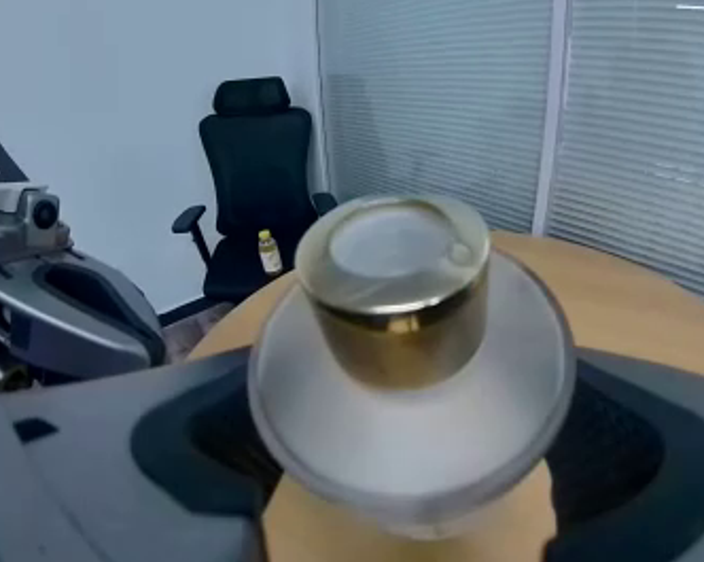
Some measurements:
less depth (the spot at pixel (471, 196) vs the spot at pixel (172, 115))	The spot at pixel (471, 196)
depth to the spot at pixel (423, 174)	104 centimetres
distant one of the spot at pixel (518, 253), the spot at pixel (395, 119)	The spot at pixel (395, 119)
